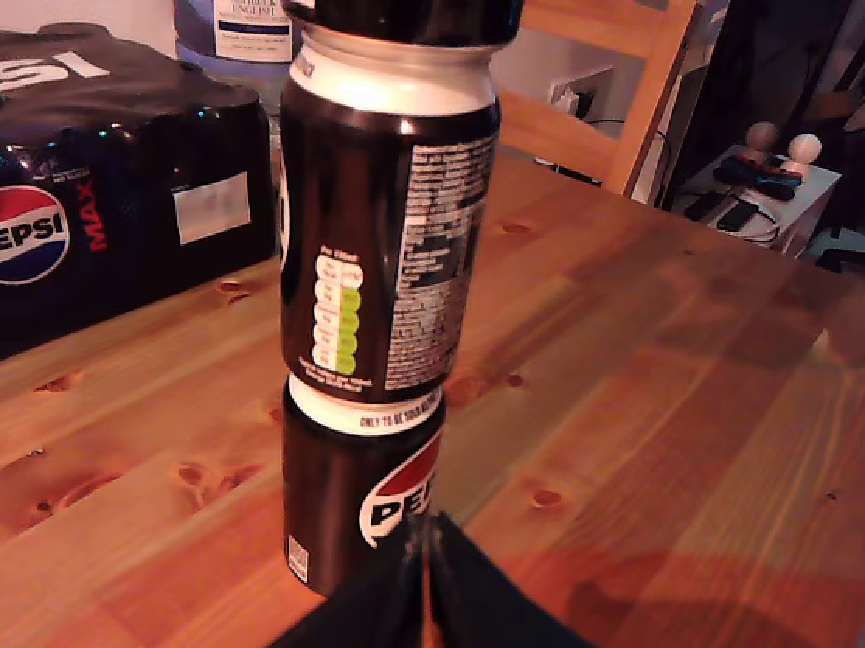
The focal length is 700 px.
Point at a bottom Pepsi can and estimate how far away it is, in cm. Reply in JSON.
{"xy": [361, 462], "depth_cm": 25.6}
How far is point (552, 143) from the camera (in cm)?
84.9
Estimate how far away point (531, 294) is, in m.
0.55
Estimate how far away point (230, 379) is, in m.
0.43
